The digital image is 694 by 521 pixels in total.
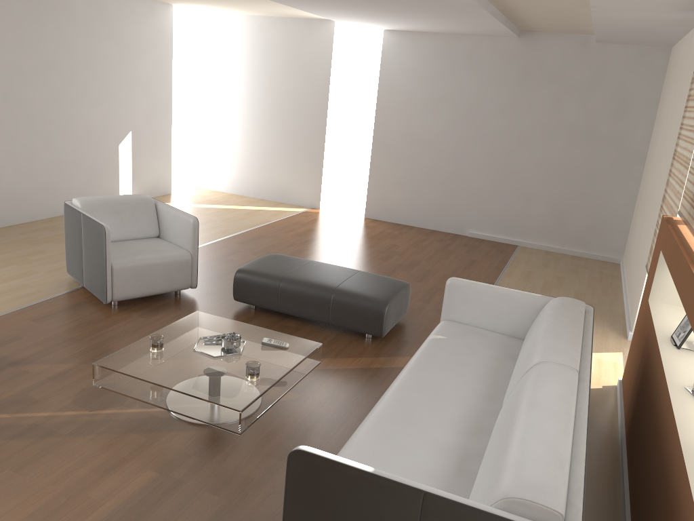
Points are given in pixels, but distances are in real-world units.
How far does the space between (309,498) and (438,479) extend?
60cm

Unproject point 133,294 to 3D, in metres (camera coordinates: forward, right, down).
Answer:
(4.61, -1.64, 0.26)

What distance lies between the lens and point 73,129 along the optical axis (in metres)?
7.01

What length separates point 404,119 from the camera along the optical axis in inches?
315

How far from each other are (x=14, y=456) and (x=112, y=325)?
5.10 ft

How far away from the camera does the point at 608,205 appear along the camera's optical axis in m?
7.28

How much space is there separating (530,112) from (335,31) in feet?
9.27

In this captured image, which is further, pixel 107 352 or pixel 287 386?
pixel 107 352

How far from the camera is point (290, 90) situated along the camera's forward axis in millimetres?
8536

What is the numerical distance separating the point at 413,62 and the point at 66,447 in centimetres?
638

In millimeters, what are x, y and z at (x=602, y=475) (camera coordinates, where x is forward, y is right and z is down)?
(3094, 1317, 1104)

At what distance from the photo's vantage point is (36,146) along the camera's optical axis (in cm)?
658

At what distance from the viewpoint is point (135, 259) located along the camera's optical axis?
4.57 m

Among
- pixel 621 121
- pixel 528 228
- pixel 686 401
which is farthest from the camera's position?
pixel 528 228

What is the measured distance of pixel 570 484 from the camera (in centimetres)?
192

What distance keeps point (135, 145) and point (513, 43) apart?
16.4 ft

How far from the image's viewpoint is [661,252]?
11.5 ft

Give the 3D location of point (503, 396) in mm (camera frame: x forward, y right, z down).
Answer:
(3034, 789, 686)

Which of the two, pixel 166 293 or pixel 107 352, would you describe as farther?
pixel 166 293

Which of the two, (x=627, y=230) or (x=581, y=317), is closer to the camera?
(x=581, y=317)

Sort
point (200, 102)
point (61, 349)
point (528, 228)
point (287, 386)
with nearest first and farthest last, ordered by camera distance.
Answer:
point (287, 386) < point (61, 349) < point (528, 228) < point (200, 102)

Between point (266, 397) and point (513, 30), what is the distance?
213 inches

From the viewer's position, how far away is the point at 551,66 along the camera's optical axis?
717 cm
